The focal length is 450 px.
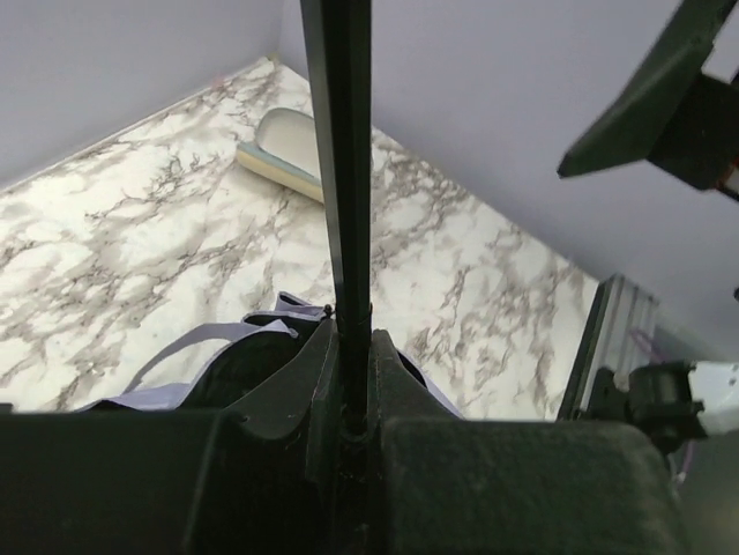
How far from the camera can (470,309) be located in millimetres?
653

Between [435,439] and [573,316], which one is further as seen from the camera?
[573,316]

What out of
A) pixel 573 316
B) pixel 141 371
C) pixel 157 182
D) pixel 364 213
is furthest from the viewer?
pixel 573 316

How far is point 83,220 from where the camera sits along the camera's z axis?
0.535 metres

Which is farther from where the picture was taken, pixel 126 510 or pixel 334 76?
pixel 334 76

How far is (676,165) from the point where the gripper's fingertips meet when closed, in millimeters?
214

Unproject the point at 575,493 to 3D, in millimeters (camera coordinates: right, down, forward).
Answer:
(14, 14, 31)

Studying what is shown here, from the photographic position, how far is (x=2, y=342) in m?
0.437

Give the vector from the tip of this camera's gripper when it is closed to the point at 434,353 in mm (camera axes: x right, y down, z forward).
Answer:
(88, 73, 443)

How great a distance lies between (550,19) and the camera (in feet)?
1.988

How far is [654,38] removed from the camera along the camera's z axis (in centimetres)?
56.4

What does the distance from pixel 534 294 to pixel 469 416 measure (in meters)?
0.252

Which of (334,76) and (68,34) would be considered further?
(68,34)

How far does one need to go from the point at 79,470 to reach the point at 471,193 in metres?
0.813

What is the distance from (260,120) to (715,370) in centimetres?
66.1

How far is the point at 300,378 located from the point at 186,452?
0.201ft

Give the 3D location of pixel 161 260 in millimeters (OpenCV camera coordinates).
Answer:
(-253, -27, 538)

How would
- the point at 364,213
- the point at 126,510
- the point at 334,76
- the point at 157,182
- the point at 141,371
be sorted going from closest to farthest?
the point at 126,510
the point at 334,76
the point at 364,213
the point at 141,371
the point at 157,182

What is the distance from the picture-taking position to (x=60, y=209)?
531mm

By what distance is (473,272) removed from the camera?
69.4 centimetres

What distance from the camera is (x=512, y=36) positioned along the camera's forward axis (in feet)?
2.108

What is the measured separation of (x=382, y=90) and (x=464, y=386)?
52.8cm

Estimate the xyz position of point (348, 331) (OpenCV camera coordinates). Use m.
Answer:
(-0.006, 0.012, 0.117)

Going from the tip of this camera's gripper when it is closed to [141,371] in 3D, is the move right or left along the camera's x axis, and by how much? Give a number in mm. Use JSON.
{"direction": "left", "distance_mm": 232}

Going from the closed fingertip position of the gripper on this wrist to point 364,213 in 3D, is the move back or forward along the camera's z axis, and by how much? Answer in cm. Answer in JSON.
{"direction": "back", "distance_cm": 6.3}

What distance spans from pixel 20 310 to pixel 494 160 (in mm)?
694

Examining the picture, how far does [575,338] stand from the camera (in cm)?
68.9
